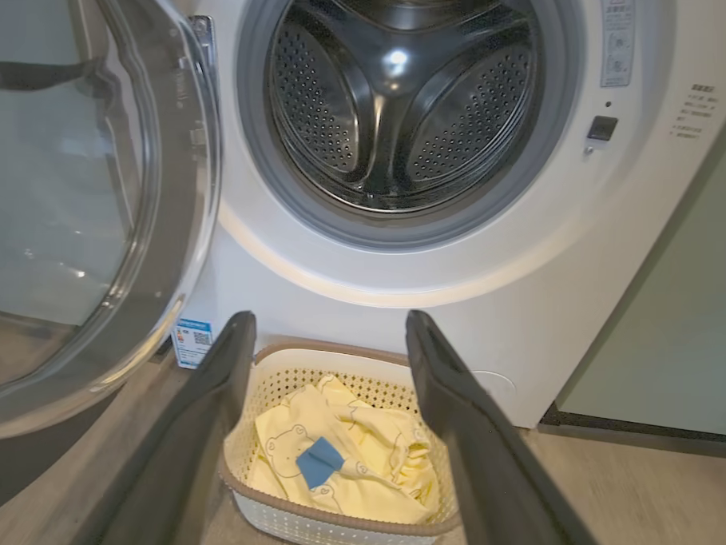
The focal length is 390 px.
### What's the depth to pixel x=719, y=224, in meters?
0.41 m

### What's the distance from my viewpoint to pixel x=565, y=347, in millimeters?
530 mm

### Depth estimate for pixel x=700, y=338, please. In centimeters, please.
50 cm

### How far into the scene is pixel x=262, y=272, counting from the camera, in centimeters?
51 cm

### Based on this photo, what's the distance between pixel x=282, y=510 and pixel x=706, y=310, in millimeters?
527 mm

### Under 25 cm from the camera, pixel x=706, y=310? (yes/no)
No

